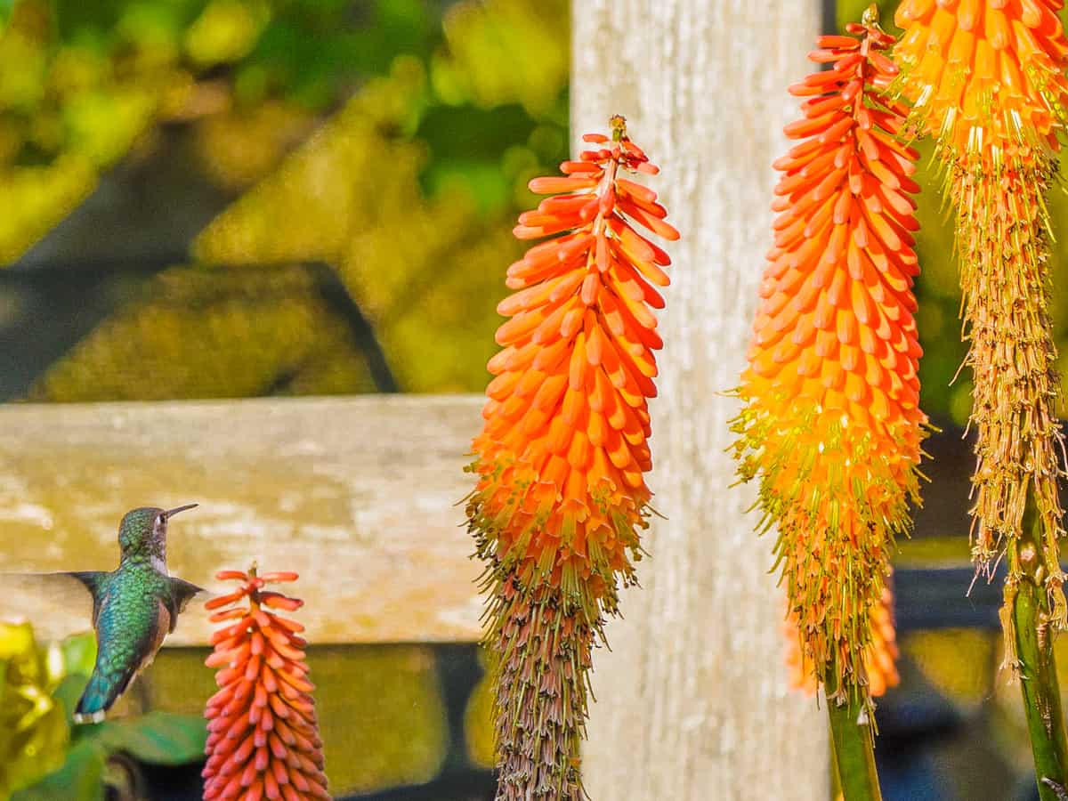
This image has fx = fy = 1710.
- straight-line distance the green leaf near (157, 737) to pixel (540, 519): 25.2 cm.
- depth to the green leaf near (157, 737): 65.1 cm.
- lens-to-pixel (66, 44) distance: 83.5 cm.
- point-to-point distance pixel (609, 324)–pixel (66, 44): 46.5 cm.
- pixel (190, 383) vs pixel (540, 519) depth delta: 39.5 cm.
- pixel (609, 324) depth from viewpoint: 47.4 cm.
